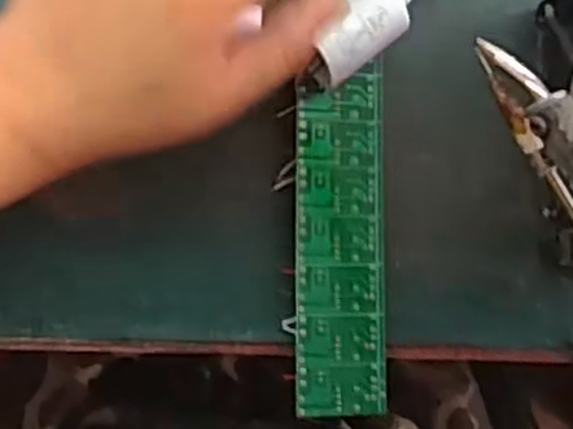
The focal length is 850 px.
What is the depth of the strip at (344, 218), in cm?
36.3
